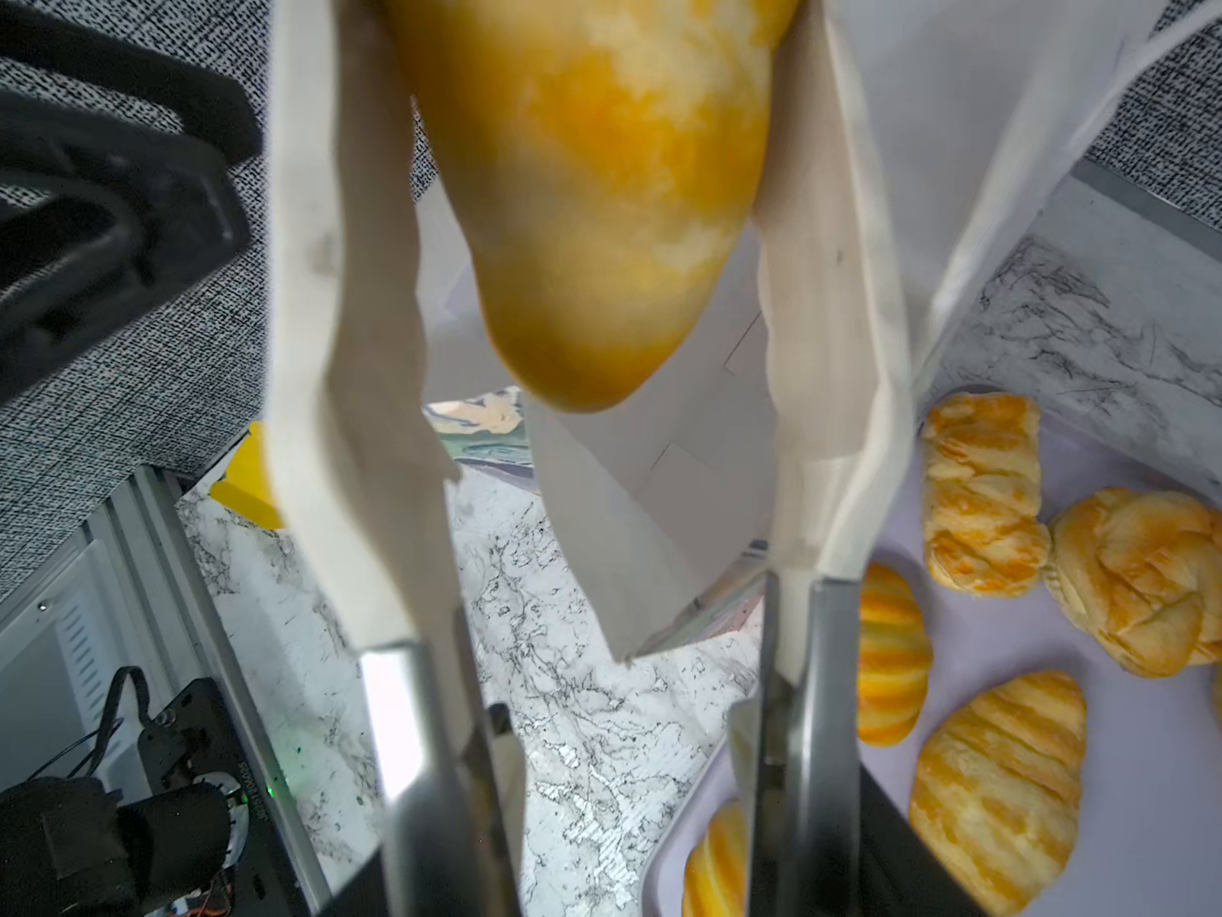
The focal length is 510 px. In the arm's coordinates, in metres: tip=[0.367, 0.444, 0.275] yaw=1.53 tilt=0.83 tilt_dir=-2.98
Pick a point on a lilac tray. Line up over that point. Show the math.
Lilac tray: at (1175, 854)
Going straight down, the gripper lands at: (734, 661)
Offset right in the picture ≈ 0.216 m
Offset up in the picture ≈ -0.083 m
Picture right, in the arm's axes = (cos(yaw), sin(yaw)) = (cos(1.53), sin(1.53)) = (0.041, 0.999)
Picture up, in the arm's axes = (-sin(yaw), cos(yaw)) = (-0.999, 0.041)
Move = offset right × picture right + offset up × picture up = 0.216 × (0.041, 0.999) + (-0.083) × (-0.999, 0.041) = (0.092, 0.212) m
Target = tip + move = (0.367, 0.444) + (0.092, 0.212) = (0.459, 0.656) m
Distance to move = √(0.092² + 0.212²) = 0.231 m
Already lined up (within 0.02 m)? 0.231 ≥ 0.02, so no
